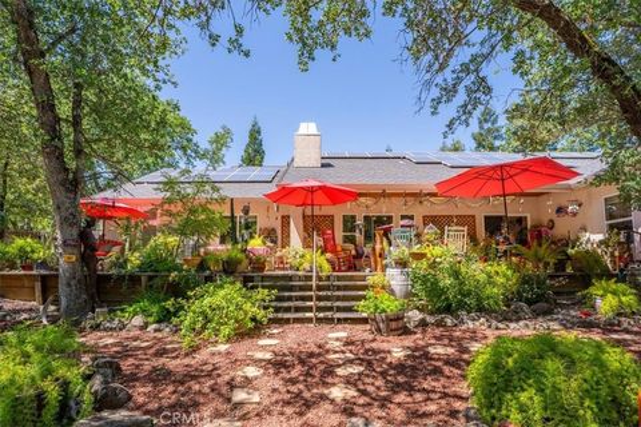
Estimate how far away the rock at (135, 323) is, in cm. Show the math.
Endpoints: (128, 323), (147, 323)
True size ~ 33.5 cm
Size in pixels = 147 - 128 = 19 px
Focal length ~ 380 px
Distance from the camera = focal length * true size / size in pixels = 380 * 33.5 / 19 = 670.0 cm
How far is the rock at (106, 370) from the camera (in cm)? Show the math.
Endpoints: (92, 368), (121, 368)
True size ~ 32.4 cm
Size in pixels = 121 - 92 = 29 px
Distance from the camera = focal length * true size / size in pixels = 380 * 32.4 / 29 = 424.6 cm
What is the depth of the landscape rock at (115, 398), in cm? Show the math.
Endpoints: (93, 397), (132, 397)
True size ~ 35.2 cm
Size in pixels = 132 - 93 = 39 px
Distance from the camera = focal length * true size / size in pixels = 380 * 35.2 / 39 = 343.0 cm
